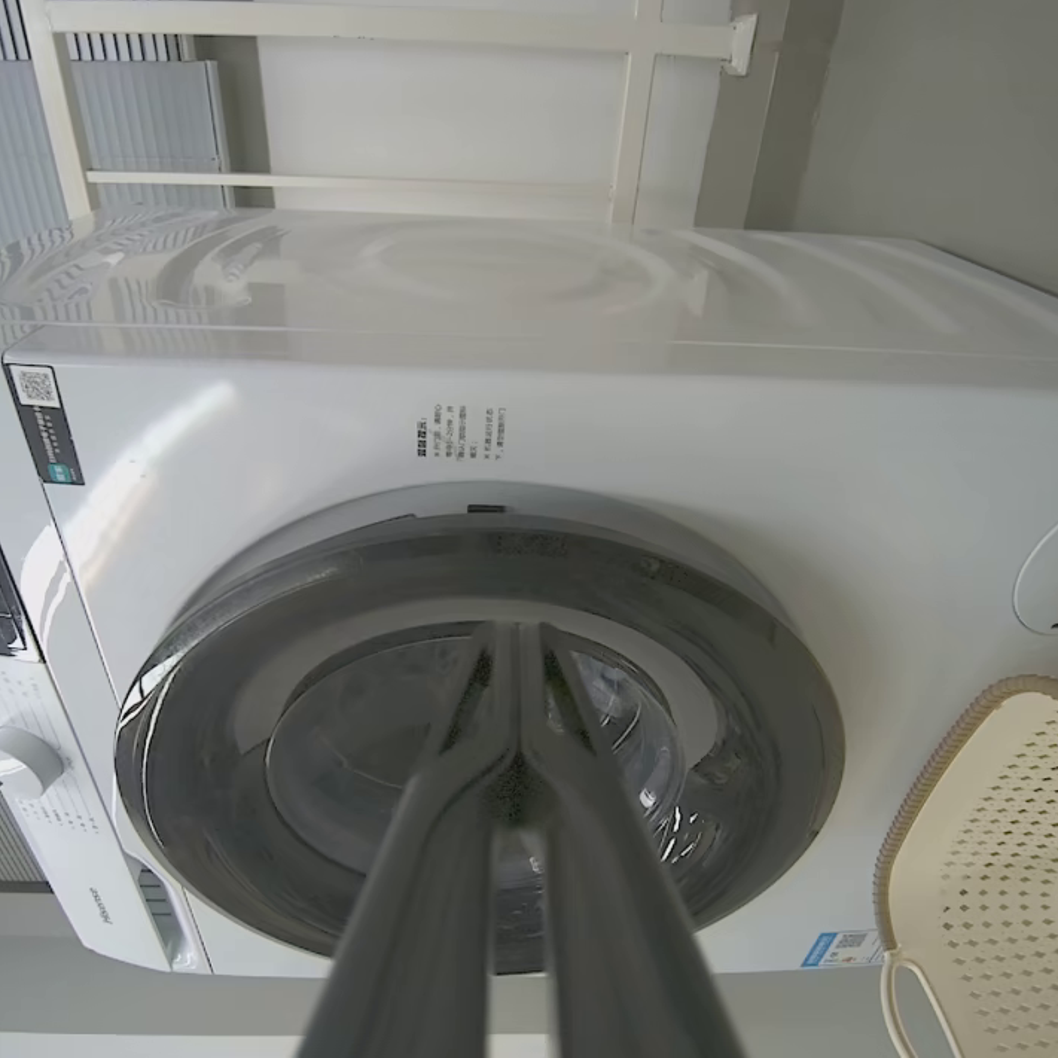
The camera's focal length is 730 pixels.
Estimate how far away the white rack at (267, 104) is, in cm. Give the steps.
Actual size ≈ 81.7 cm
Edges: (43, 104), (649, 104)
Size in the image = 649 - 43 = 606 px
Distance from the camera = focal length · actual size / size in the image = 730 · 81.7 / 606 = 98.4 cm
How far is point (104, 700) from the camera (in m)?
0.463
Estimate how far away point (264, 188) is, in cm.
110.3
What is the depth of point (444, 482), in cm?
38.2
